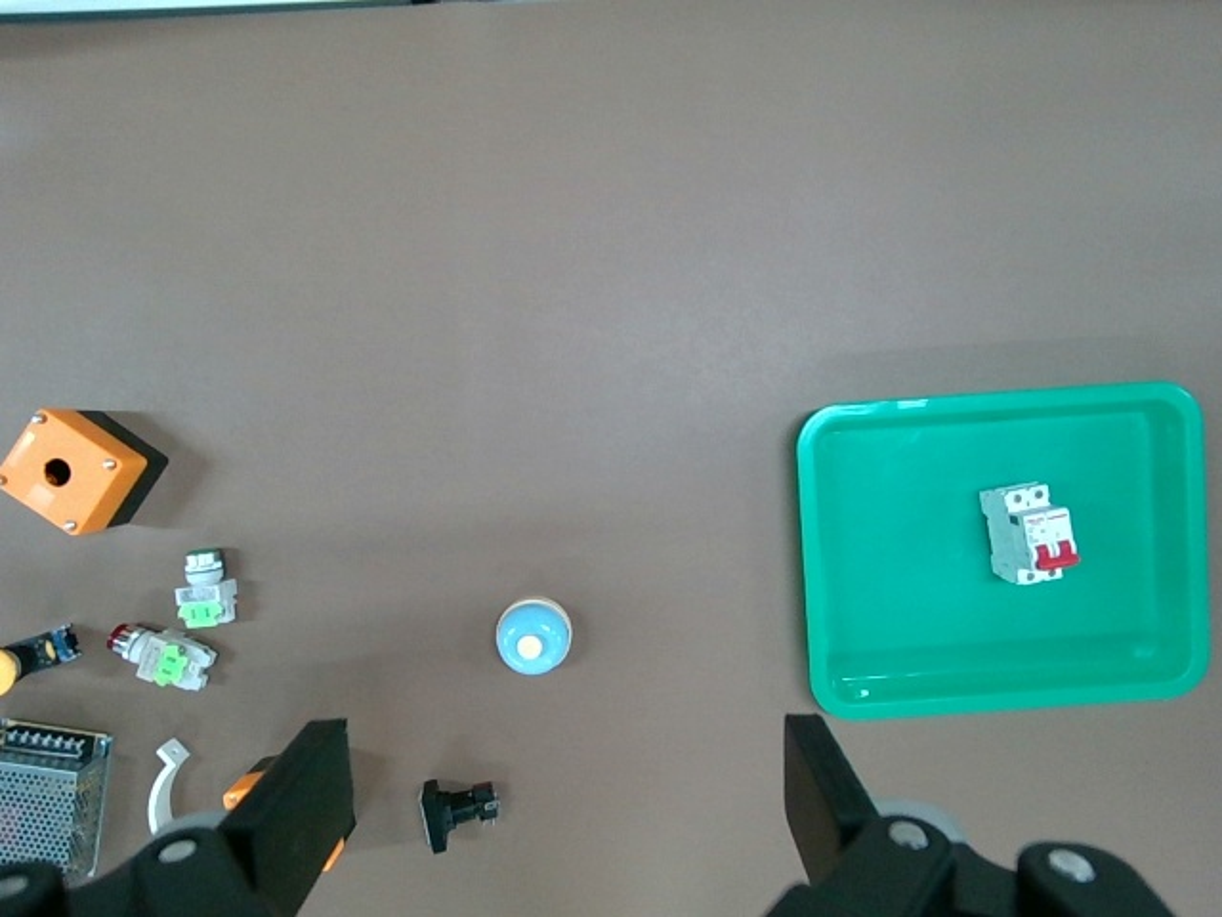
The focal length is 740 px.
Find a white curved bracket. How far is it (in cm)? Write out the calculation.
Pixel: (172, 753)
Endpoints: (152, 831), (176, 741)
Apparent span = √((176 − 152)² + (831 − 741)²) = 93 px
Physical span ≈ 7.8 cm
Depth = focal length × physical span ÷ apparent span = 740 × 7.8 ÷ 93 = 62.1 cm
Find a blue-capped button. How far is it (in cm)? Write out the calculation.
Pixel: (531, 629)
Endpoints: (533, 598), (533, 673)
Apparent span = 673 − 598 = 75 px
Physical span ≈ 6.0 cm
Depth = focal length × physical span ÷ apparent span = 740 × 6.0 ÷ 75 = 59.2 cm
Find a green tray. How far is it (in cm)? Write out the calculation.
Pixel: (913, 629)
Endpoints: (995, 394), (1016, 707)
Apparent span = √((1016 − 995)² + (707 − 394)²) = 314 px
Physical span ≈ 26.2 cm
Depth = focal length × physical span ÷ apparent span = 740 × 26.2 ÷ 314 = 61.7 cm
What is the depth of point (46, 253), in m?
0.621
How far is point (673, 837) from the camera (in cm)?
64.6
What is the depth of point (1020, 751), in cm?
63.9
